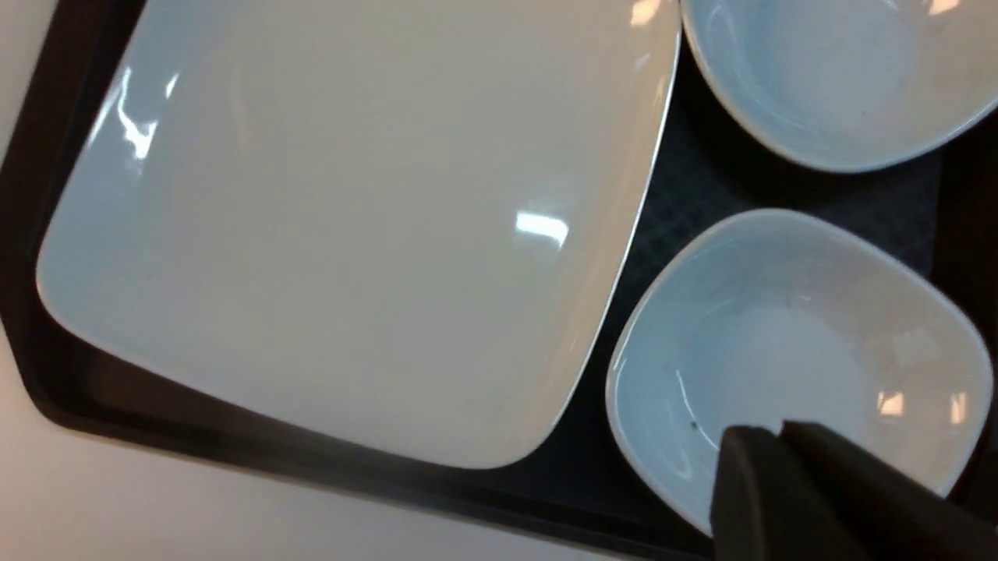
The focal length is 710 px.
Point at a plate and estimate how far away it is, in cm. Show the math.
Position in the image: (359, 217)
Edges: (103, 102), (626, 254)
Size in the image = √((626 − 103)² + (254 − 102)²) = 545 px
Real size ≈ 24.9 cm
Depth = focal length × real size / size in the image = 710 × 24.9 / 545 = 32.4 cm
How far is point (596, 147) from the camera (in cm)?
31.6
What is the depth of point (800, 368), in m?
0.293
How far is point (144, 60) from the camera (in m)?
0.333
